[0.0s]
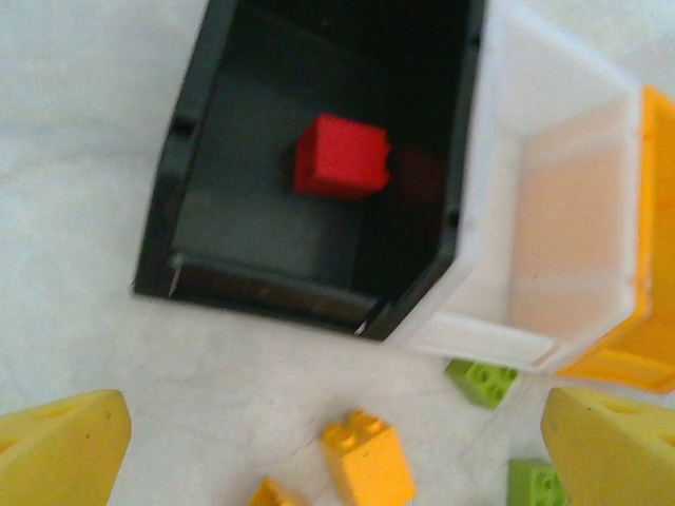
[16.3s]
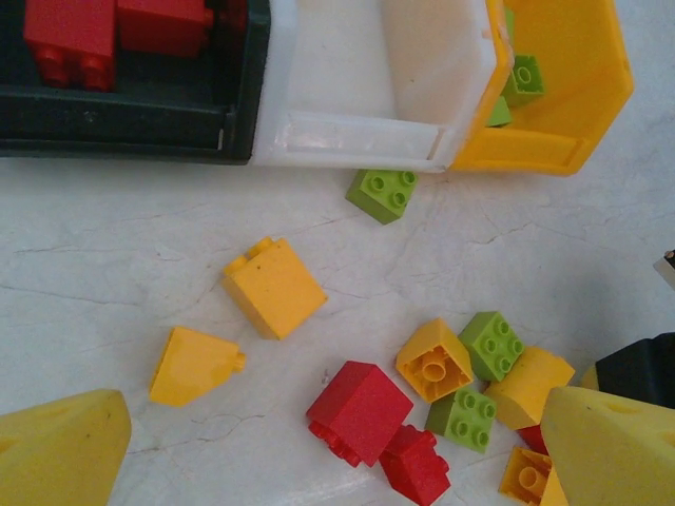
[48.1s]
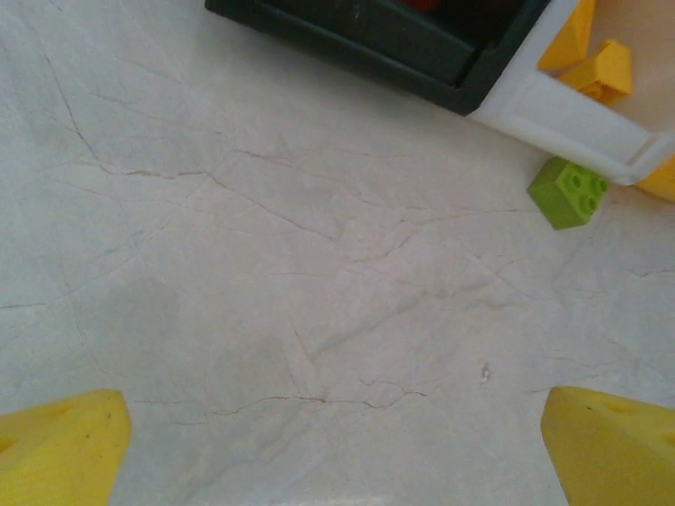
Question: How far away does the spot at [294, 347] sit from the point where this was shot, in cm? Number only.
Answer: 16.8

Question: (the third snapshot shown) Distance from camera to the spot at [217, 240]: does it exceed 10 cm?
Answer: yes

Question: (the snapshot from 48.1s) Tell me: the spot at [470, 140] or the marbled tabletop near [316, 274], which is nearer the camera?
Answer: marbled tabletop near [316, 274]

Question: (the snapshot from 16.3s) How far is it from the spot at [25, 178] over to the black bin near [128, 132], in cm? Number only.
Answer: 5.7

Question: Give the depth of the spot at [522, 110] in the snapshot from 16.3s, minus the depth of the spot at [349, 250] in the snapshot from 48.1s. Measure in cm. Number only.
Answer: 14.2

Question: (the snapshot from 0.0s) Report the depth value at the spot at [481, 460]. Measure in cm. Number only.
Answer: 26.6

